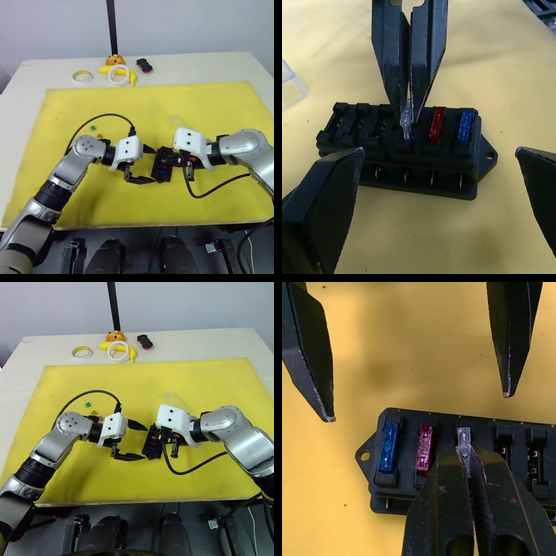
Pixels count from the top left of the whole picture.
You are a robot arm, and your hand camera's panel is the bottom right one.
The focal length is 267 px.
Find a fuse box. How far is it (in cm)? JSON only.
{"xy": [484, 433], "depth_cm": 12.6}
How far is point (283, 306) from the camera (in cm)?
9.0
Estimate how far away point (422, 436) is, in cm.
12.1
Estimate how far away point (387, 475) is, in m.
0.11
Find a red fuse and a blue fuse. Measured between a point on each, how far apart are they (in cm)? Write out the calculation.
Red fuse: at (425, 450), depth ≈ 11.8 cm
Blue fuse: at (390, 451), depth ≈ 11.6 cm
Difference across the image ≈ 1.5 cm
Depth difference = 11.8 - 11.6 = 0.2 cm
Distance = sqrt(difference across the image^2 + depth difference^2) = sqrt(1.5^2 + 0.2^2) = 1.5 cm
